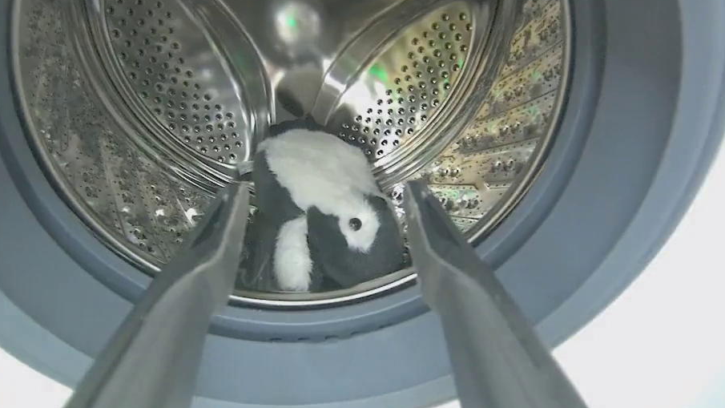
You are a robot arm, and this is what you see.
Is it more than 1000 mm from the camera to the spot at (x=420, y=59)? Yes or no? No
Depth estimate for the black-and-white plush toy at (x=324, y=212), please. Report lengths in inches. 16.9 in, roughly.
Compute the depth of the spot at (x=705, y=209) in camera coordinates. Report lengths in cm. I'd say 19.0 cm.
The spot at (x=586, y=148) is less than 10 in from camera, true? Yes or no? Yes
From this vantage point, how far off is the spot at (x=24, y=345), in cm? Approximately 17.8 cm.
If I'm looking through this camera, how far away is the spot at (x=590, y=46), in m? Close to 0.192 m.
